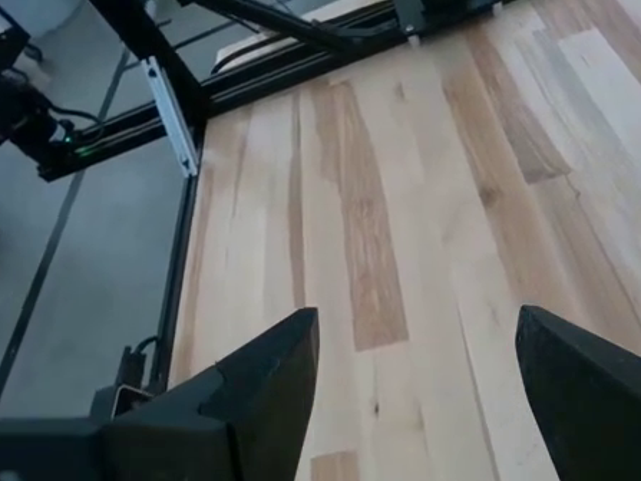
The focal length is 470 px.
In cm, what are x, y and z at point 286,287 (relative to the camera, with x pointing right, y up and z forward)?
(-3.1, -4.5, 45.1)

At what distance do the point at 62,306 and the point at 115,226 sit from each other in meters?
0.40

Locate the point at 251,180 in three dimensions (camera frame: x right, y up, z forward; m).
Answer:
(-0.080, 0.071, 0.567)

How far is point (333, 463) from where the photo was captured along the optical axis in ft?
1.11

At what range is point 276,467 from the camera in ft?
0.25

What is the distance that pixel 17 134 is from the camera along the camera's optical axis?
2.308ft

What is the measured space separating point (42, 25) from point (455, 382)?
4.34 meters

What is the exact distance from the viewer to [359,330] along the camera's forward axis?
15.39 inches

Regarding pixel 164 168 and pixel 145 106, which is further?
pixel 164 168

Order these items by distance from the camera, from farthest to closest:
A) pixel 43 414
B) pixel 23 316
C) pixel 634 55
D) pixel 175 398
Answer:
pixel 23 316 → pixel 43 414 → pixel 634 55 → pixel 175 398

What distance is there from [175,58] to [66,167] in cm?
25.9

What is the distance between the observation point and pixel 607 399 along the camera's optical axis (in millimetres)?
66

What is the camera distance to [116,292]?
1.90 metres

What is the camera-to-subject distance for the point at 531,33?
507 millimetres

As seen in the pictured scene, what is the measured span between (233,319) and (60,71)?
141.21 inches

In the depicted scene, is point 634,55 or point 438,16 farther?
point 438,16

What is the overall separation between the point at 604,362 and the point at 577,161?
0.38m

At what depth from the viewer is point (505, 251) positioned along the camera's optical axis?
1.222 ft

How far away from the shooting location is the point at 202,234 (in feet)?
1.79

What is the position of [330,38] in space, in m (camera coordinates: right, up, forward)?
(0.014, 0.259, 0.600)

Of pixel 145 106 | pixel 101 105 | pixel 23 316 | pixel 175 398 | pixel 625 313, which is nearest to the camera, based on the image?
pixel 175 398

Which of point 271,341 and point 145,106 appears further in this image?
point 145,106

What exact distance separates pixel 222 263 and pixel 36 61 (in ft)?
12.48
